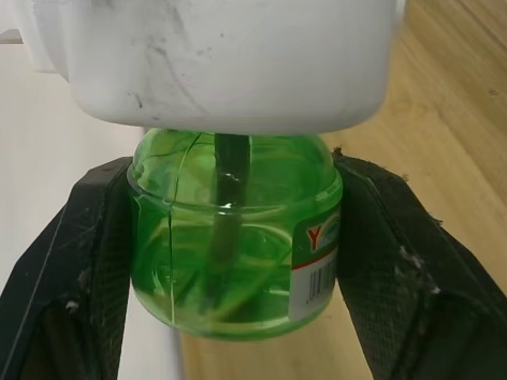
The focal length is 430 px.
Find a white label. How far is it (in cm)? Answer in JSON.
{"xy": [313, 281], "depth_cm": 7.6}
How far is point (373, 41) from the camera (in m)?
0.06
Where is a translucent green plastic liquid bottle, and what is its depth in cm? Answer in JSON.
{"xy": [238, 212], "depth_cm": 7.1}
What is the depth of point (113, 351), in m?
0.07
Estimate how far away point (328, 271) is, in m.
0.08
